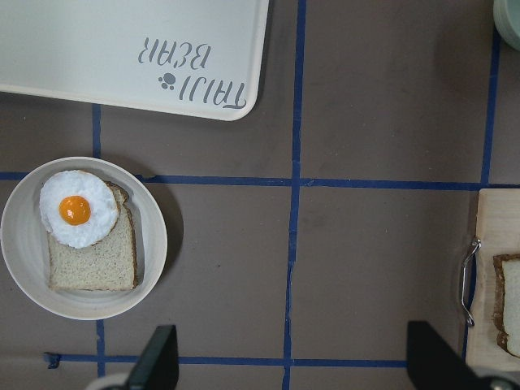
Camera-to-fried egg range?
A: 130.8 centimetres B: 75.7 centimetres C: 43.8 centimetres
C
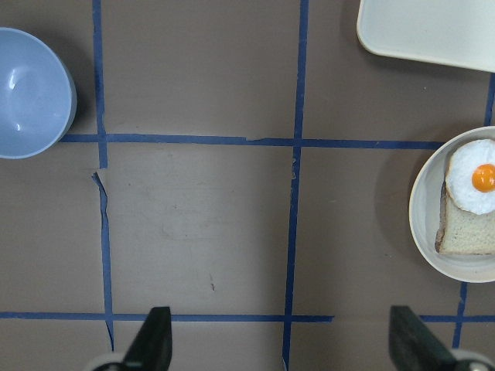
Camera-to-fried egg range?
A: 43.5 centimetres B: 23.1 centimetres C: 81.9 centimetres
A
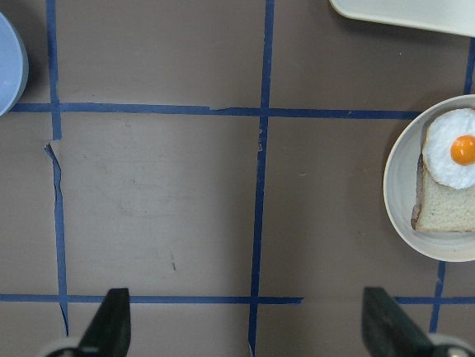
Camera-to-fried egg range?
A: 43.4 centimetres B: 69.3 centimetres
A
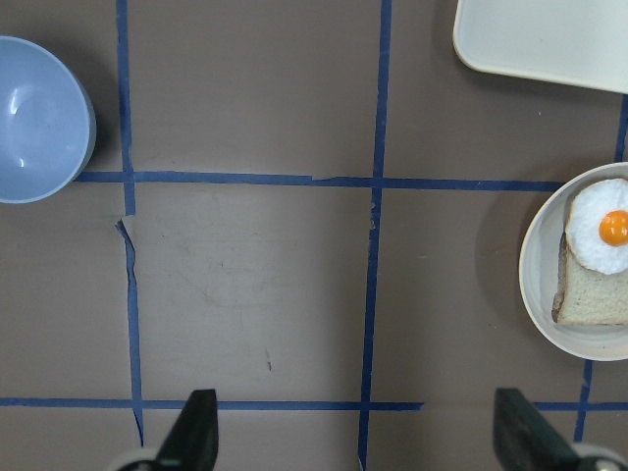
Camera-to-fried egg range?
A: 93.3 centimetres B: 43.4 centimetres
B
